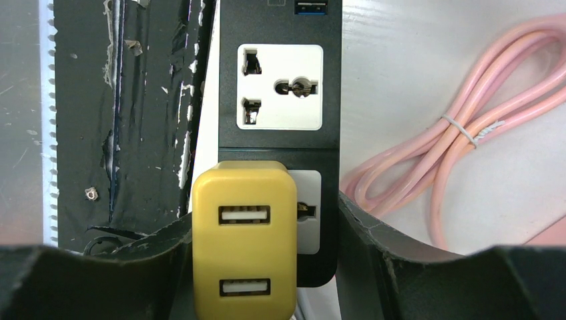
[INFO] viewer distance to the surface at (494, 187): 20cm.
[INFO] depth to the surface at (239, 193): 7cm.
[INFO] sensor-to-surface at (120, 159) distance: 23cm.
